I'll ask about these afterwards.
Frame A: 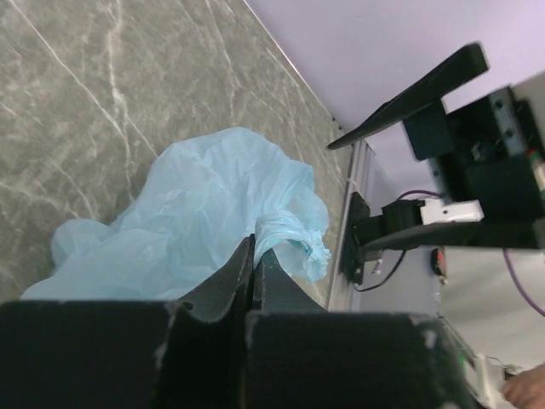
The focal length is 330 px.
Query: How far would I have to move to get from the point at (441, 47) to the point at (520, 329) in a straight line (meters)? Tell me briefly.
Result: Somewhere around 1.120 m.
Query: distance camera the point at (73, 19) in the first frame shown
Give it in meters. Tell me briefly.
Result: About 0.351 m from the camera.
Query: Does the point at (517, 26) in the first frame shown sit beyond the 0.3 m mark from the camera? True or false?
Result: True.
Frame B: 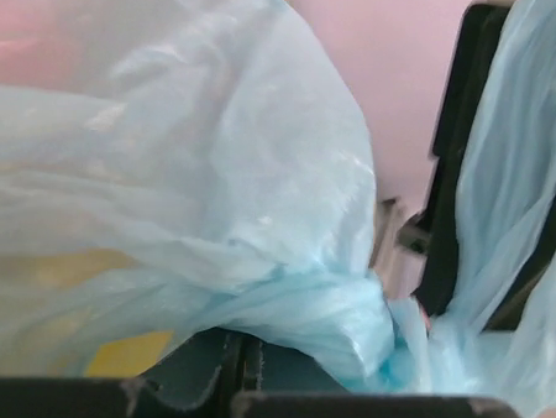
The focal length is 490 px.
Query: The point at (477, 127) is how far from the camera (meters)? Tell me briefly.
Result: The depth is 0.133 m.
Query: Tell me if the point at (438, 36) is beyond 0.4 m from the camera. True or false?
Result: True.
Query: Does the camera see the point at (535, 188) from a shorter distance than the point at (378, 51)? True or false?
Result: True.
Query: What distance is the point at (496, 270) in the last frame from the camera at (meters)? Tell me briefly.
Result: Its depth is about 0.127 m.
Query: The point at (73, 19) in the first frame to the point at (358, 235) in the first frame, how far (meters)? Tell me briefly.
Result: They're about 0.559 m apart.
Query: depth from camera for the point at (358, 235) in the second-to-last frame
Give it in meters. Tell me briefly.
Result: It's roughly 0.665 m from the lens.
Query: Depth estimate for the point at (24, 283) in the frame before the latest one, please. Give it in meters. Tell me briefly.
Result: That's 0.264 m.
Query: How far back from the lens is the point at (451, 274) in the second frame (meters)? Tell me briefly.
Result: The depth is 0.134 m.
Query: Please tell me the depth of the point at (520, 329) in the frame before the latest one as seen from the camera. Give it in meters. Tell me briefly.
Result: Roughly 1.213 m from the viewpoint.
